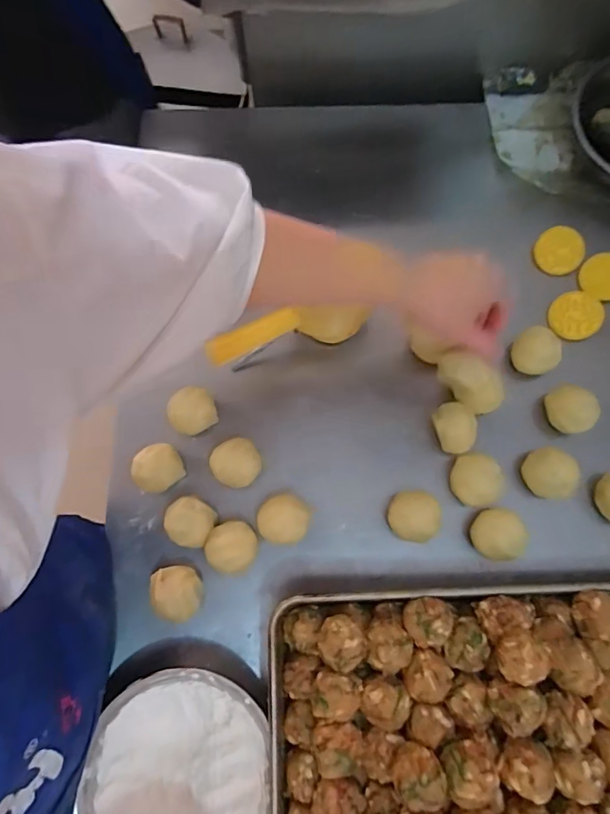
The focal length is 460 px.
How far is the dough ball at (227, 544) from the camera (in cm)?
50.1
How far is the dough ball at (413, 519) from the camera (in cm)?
51.3
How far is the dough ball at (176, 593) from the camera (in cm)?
49.5
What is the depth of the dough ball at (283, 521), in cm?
51.2
